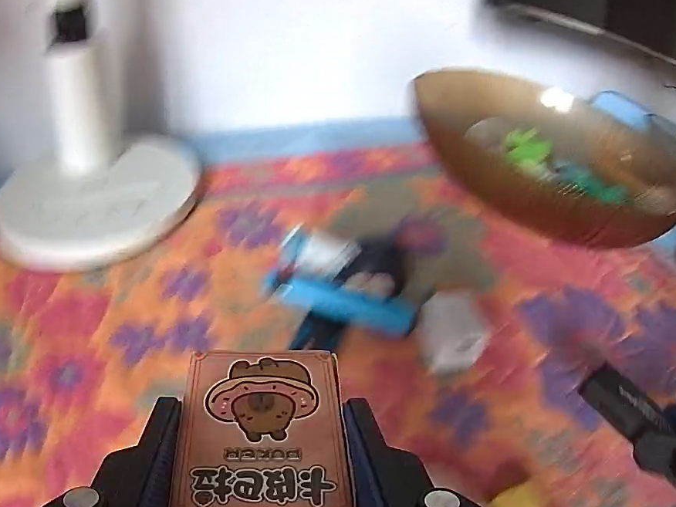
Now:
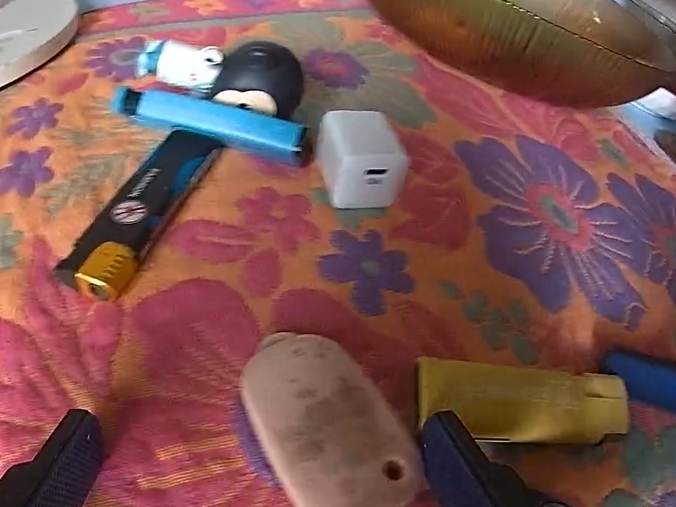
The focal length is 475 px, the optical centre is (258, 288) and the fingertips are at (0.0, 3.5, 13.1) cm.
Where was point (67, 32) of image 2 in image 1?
[193, 195]
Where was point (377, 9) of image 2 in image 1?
[444, 166]
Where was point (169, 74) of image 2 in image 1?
[310, 263]
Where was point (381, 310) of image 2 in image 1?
[470, 445]
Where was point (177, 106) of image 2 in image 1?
[318, 291]
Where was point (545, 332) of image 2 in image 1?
[583, 449]
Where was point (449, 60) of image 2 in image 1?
[506, 215]
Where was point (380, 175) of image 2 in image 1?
[469, 347]
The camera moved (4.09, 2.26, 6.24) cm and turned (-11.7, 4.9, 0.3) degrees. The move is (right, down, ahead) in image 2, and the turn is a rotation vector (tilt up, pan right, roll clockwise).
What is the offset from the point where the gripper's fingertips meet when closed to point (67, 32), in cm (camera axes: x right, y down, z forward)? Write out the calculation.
In image 1: (193, 195)
Lens distortion: too large to triangulate
Depth by eye ≈ 23.4 cm
Right of the camera ≈ -11.2 cm
Down from the camera ≈ -15.0 cm
From the fingertips = (right, down, depth) - fingertips = (-11.2, -15.0, 23.4) - (0.0, 3.5, 13.1) = (-11.2, -18.5, 10.3) cm
Is that point where the fingertips would close? no
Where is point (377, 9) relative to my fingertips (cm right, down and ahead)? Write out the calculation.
In image 1: (444, 166)
Lens distortion: too large to triangulate
Depth by eye ≈ 26.2 cm
Right of the camera ≈ 7.7 cm
Down from the camera ≈ -18.0 cm
From the fingertips = (right, down, depth) - fingertips = (7.7, -18.0, 26.2) - (0.0, 3.5, 13.1) = (7.7, -21.5, 13.1) cm
Is that point where the fingertips would close? no
